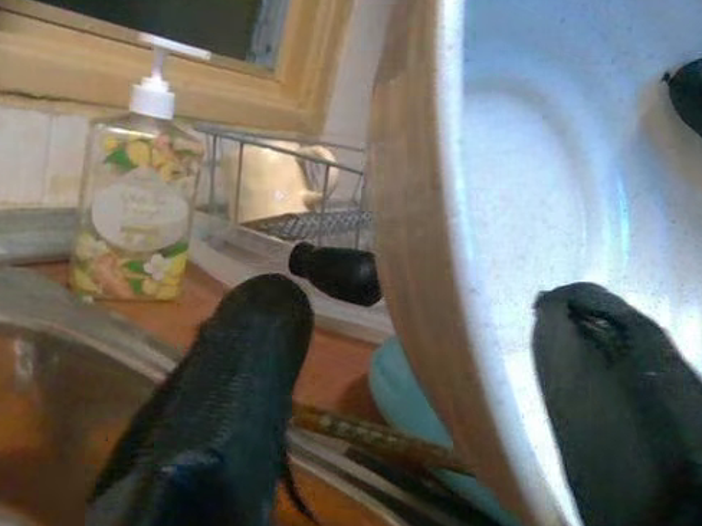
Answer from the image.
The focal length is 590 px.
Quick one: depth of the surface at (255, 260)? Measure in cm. About 50.8 cm.
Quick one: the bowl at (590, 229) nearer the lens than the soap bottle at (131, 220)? yes
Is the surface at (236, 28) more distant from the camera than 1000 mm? no
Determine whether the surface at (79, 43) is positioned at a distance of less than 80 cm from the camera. yes
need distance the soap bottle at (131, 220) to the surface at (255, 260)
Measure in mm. 130 mm
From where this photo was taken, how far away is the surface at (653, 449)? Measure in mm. Approximately 63 mm.
